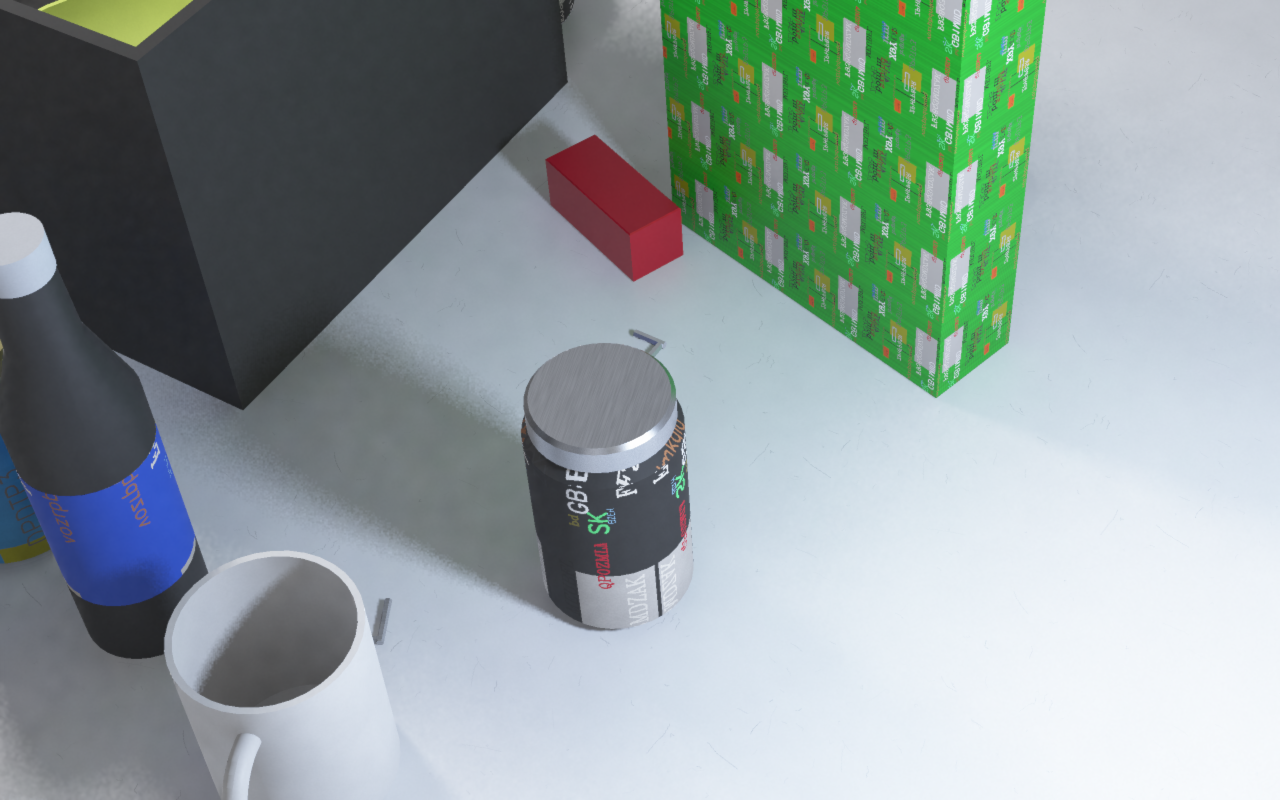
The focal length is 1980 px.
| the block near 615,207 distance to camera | 1039 mm |
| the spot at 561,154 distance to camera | 1071 mm |
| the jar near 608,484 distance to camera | 817 mm |
